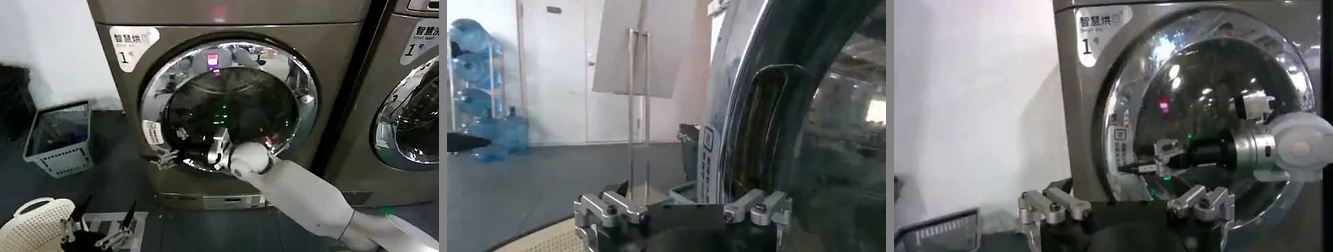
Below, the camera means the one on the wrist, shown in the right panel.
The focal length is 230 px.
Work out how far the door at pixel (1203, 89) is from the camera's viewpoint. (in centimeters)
52.3 centimeters

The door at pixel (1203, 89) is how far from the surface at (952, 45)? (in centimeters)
122.1 centimeters

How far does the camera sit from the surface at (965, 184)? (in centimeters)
121.6 centimeters

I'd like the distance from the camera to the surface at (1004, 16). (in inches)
45.3 inches

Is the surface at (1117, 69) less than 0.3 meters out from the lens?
nope

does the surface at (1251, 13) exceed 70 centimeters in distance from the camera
nope

